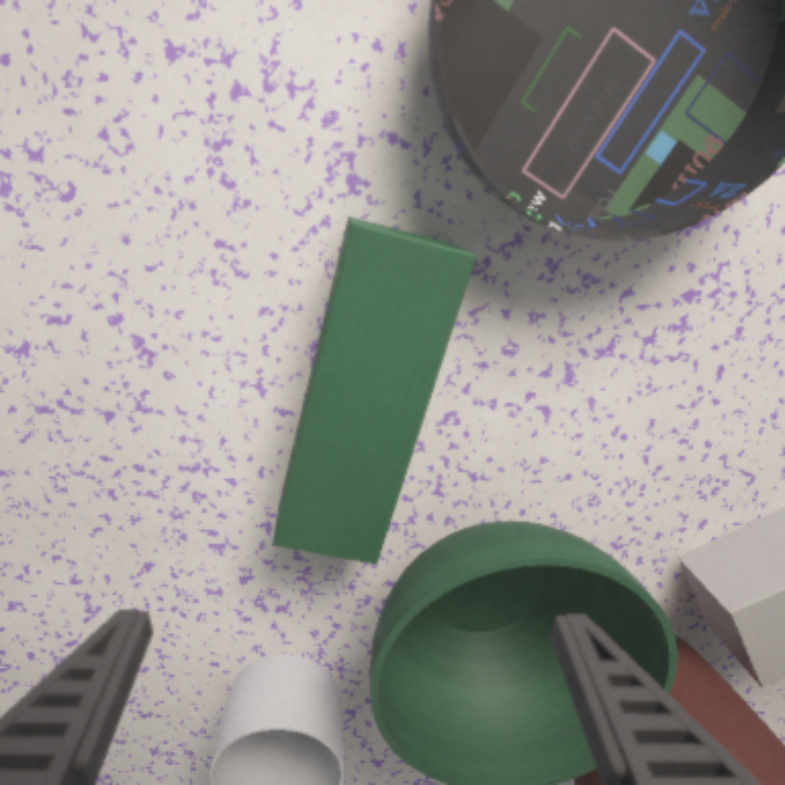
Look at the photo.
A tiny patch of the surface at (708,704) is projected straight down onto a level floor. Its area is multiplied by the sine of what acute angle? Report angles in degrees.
4
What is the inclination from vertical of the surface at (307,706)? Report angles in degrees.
1
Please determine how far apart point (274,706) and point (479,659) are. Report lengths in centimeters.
8.4
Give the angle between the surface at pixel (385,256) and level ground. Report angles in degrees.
0
